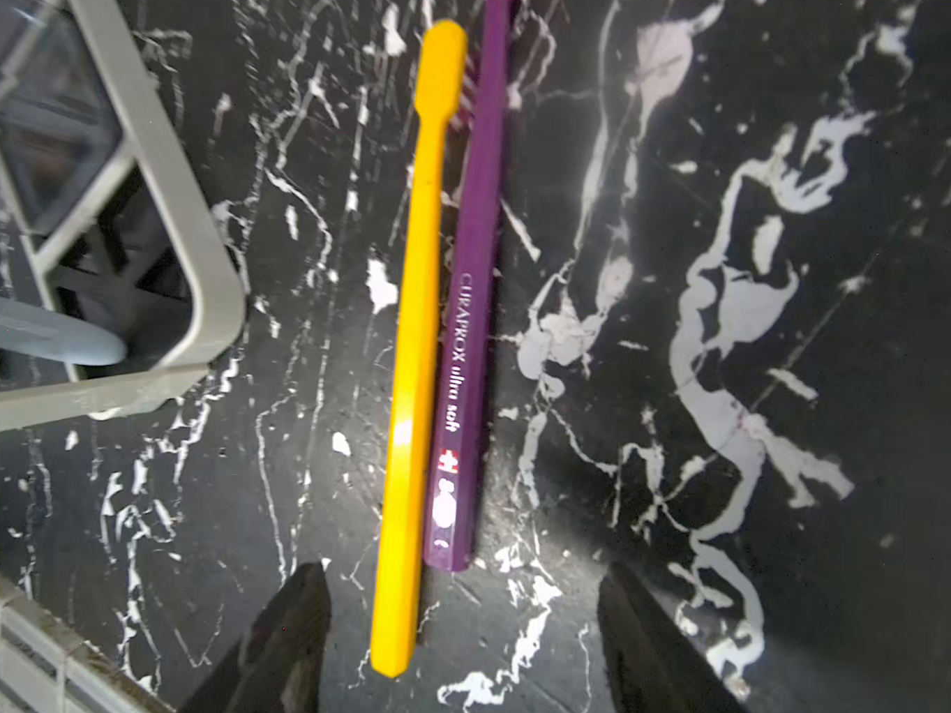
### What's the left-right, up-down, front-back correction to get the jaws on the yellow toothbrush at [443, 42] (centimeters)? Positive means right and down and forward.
(-0.6, -9.3, 8.3)

